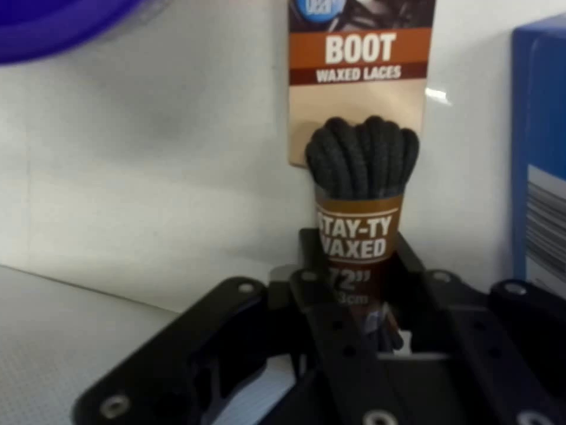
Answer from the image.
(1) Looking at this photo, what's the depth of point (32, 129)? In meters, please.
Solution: 0.139 m
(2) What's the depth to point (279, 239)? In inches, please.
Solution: 6.6 in
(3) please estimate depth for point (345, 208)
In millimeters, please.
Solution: 139 mm
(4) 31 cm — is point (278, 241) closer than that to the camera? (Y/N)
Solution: Y
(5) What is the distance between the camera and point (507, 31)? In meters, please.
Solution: 0.143 m
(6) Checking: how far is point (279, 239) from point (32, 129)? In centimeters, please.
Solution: 9.3 cm
